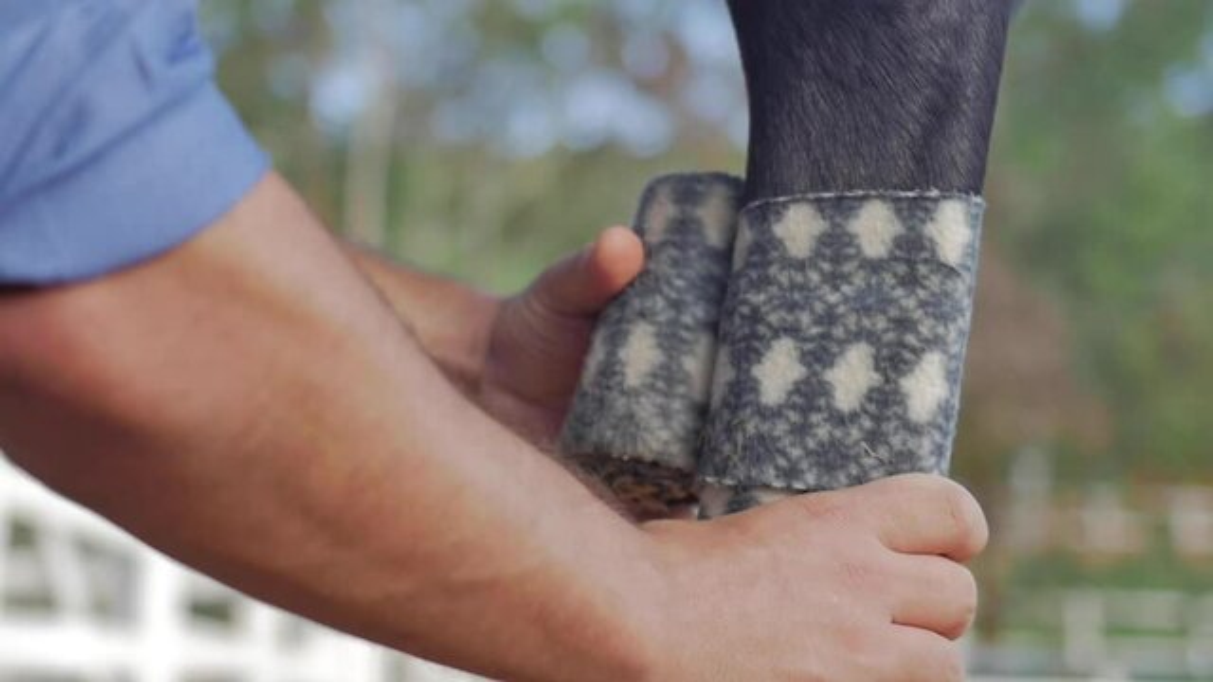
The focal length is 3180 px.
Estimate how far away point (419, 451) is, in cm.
93.7
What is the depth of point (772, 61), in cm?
108.9
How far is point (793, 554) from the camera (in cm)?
103.3
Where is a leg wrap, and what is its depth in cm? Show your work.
Location: (660, 349)
Edge pixels: (622, 497), (702, 175)
Size in the image = √((702 - 622)² + (497 - 175)²) = 332 px
Real size ≈ 12.0 cm
Depth = focal length × real size / size in the image = 3180 × 12.0 / 332 = 114.9 cm
